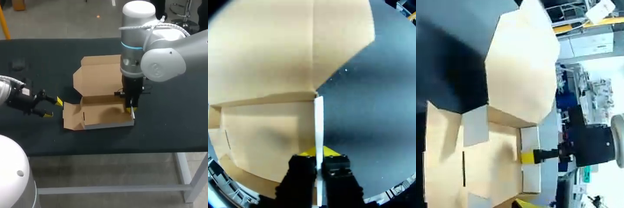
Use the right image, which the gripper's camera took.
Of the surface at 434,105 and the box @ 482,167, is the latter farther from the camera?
Yes
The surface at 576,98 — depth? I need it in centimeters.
459.9 cm
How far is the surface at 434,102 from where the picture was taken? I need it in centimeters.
18.2 cm
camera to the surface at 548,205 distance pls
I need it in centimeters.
60.7 cm
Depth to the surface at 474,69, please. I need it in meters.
0.270 m
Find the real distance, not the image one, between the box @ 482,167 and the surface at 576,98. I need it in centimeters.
461.4 cm
